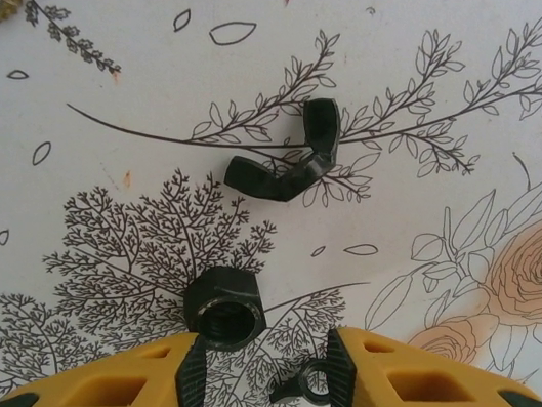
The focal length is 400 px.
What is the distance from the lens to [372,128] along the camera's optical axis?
8.8cm

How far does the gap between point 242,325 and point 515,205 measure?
3.00 inches

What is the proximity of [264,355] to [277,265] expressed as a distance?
0.099 feet

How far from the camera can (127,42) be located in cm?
7.2

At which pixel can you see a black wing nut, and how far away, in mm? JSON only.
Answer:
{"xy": [300, 174], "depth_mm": 78}

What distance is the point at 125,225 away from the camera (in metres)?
0.09

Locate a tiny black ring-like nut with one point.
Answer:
[305, 383]

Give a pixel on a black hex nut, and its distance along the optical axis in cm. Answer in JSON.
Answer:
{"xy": [224, 308], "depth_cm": 9.9}

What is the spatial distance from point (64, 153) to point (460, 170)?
0.289 ft

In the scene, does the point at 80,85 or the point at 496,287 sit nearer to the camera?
the point at 80,85

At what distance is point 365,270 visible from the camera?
10.5 centimetres

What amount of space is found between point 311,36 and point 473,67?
3.6 cm

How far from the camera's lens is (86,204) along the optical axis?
83mm

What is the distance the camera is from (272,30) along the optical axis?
0.07 m

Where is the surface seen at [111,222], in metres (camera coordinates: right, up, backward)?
(-0.035, -0.004, -0.086)

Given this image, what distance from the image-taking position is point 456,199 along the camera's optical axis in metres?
0.10

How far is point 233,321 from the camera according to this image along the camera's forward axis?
0.10 m

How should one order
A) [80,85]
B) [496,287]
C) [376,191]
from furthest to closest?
[496,287], [376,191], [80,85]

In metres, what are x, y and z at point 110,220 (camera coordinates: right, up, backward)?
(-0.035, -0.004, -0.086)

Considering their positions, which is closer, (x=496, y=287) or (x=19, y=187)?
(x=19, y=187)
